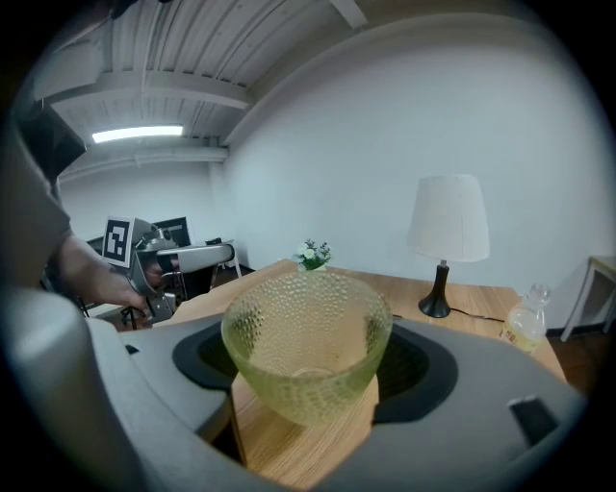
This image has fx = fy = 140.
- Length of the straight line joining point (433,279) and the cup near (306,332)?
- About 1096 millimeters
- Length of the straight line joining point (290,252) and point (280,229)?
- About 290 millimeters
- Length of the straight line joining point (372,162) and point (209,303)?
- About 1189 millimeters
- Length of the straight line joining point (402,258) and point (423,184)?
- About 825 millimeters
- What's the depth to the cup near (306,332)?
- About 97 millimeters
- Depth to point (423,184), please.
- About 236 millimeters
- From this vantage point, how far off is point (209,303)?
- About 496 millimeters
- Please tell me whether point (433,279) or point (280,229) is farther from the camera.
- Point (280,229)
